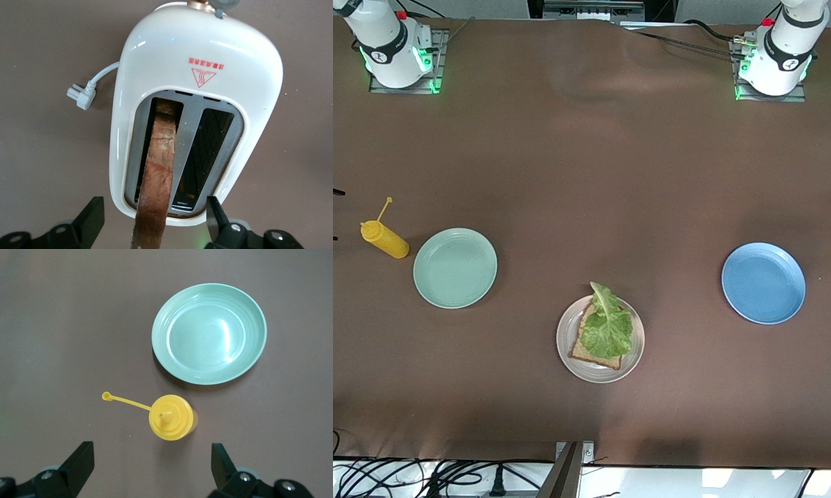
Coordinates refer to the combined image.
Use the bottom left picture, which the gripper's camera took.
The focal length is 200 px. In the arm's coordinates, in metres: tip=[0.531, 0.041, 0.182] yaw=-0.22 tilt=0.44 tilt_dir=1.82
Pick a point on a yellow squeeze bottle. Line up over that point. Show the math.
Yellow squeeze bottle: at (170, 417)
Where the gripper would land: (183, 438)
Error right in the image ≈ 0.009 m, ignoring height (the point only appears left of the landing spot because of the viewpoint)
Error up in the image ≈ 0.026 m
Image right, in the arm's axes = (cos(yaw), sin(yaw)) = (cos(-0.22), sin(-0.22)) = (0.976, -0.218)
Image up, in the arm's axes = (-sin(yaw), cos(yaw)) = (0.218, 0.976)
Move = error right · image right + error up · image up = 0.009 · (0.976, -0.218) + 0.026 · (0.218, 0.976) = (0.014, 0.023) m
Goal = tip + move = (0.531, 0.041) + (0.014, 0.023) = (0.545, 0.064) m
Length of the move = √(0.014² + 0.023²) = 0.027 m
Already lined up (within 0.02 m)? 0.027 ≥ 0.02, so no
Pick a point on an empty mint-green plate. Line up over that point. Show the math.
Empty mint-green plate: at (209, 332)
Where the gripper would land: (183, 438)
Error right in the image ≈ 0.057 m
Error up in the image ≈ 0.187 m
Image right, in the arm's axes = (cos(yaw), sin(yaw)) = (cos(-0.22), sin(-0.22)) = (0.976, -0.218)
Image up, in the arm's axes = (-sin(yaw), cos(yaw)) = (0.218, 0.976)
Move = error right · image right + error up · image up = 0.057 · (0.976, -0.218) + 0.187 · (0.218, 0.976) = (0.096, 0.170) m
Goal = tip + move = (0.531, 0.041) + (0.096, 0.170) = (0.627, 0.211) m
Length of the move = √(0.096² + 0.170²) = 0.195 m
Already lined up (within 0.02 m)? 0.195 ≥ 0.02, so no
